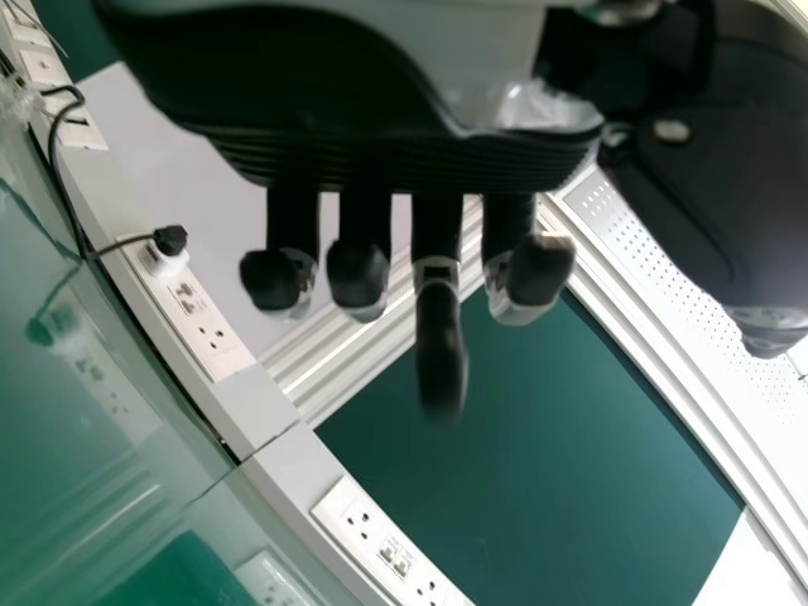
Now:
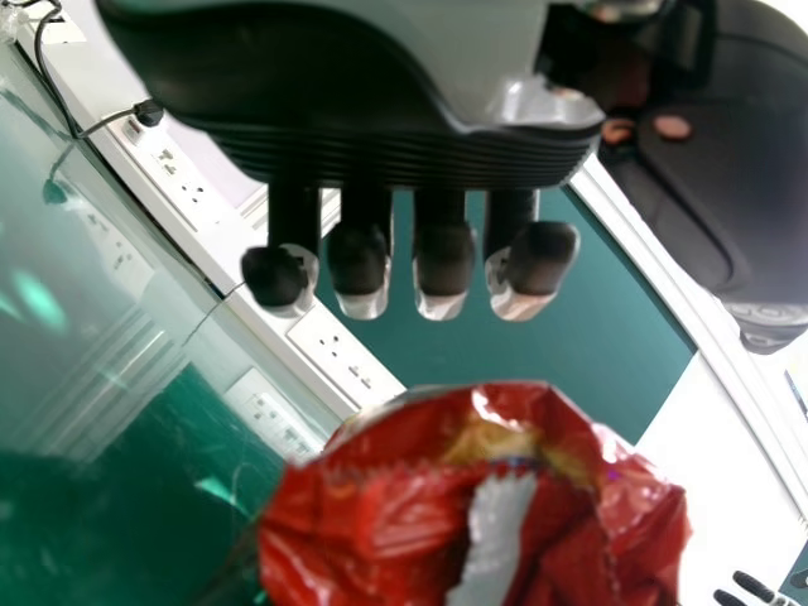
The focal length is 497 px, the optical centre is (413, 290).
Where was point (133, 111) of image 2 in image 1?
[152, 237]
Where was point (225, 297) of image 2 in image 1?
[241, 462]
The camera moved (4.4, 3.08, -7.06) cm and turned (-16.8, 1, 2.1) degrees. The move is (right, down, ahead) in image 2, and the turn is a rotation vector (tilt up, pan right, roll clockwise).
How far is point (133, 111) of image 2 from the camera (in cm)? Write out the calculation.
Match in image 1: (152, 237)
Lens distortion: too large to triangulate
Depth by eye: about 53.6 cm
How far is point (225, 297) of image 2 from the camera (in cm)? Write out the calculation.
Match in image 1: (241, 462)
Lens distortion: too large to triangulate
Depth by eye: about 55.2 cm
